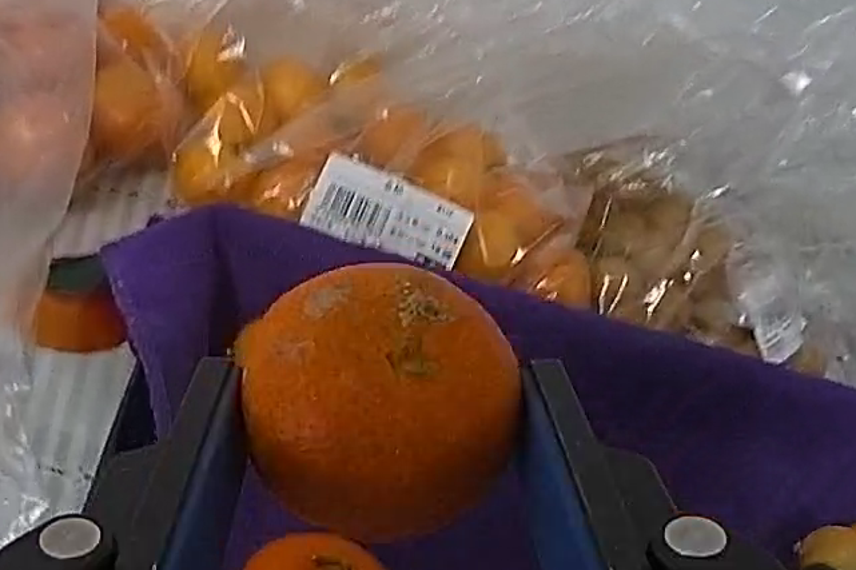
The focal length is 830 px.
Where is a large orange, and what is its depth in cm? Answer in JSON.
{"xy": [381, 387], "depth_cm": 10.3}
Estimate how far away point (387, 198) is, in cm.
29.1
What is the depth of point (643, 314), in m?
0.31
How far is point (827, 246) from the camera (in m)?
0.33
